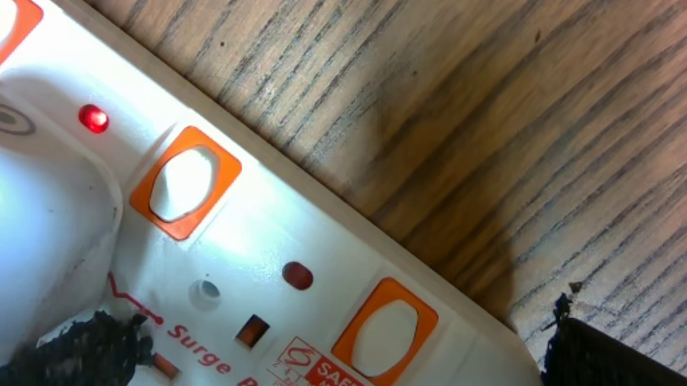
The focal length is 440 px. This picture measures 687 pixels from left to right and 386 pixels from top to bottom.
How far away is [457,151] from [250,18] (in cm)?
6.2

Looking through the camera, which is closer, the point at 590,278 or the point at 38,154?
the point at 38,154

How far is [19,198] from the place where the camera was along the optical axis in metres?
0.066

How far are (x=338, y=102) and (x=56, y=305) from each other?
7.3 centimetres

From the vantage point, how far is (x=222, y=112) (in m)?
0.108

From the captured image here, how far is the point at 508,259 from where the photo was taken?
11.3 centimetres

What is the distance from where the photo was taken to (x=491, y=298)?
11.6 centimetres

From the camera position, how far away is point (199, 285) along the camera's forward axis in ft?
0.315

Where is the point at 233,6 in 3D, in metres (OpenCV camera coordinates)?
(-0.028, -0.047, 0.107)

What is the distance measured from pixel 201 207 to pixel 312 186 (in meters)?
0.027

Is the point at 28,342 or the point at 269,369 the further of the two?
the point at 269,369

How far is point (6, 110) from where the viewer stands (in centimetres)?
7.4

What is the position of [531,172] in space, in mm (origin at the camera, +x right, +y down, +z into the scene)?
(47, -5, 108)

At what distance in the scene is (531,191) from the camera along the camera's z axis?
109mm

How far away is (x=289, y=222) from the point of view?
95 millimetres

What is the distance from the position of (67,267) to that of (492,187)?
0.093 m

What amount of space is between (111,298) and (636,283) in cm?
12.9

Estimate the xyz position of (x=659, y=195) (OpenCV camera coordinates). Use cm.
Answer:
(7.8, 0.1, 10.5)

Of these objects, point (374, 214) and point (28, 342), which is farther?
point (374, 214)

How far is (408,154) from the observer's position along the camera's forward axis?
0.110m
